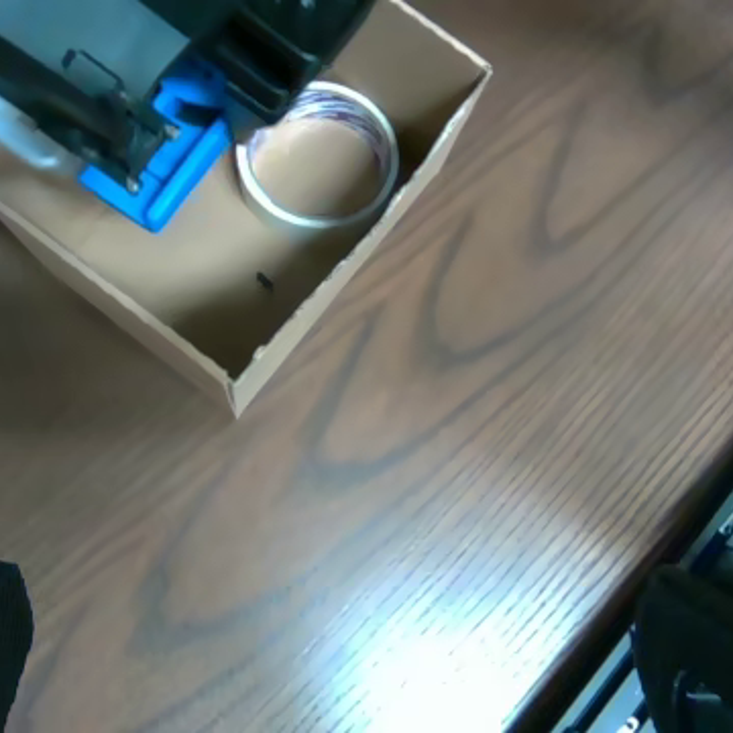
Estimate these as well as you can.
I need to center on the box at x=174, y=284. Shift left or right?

left

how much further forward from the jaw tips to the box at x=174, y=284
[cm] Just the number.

28.0

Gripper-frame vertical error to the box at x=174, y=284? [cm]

4.8 down

